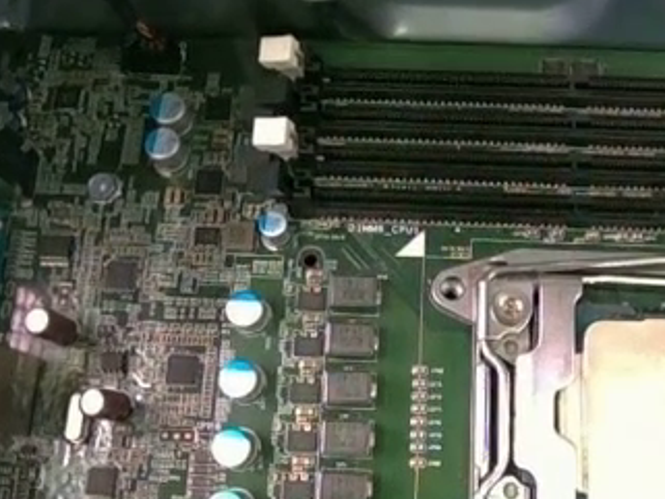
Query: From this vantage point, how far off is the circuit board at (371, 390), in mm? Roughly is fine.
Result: ~175 mm.
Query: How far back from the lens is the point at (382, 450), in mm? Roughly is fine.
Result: ~175 mm.
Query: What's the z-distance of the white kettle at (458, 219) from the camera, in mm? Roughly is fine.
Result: Can't see any white kettle.
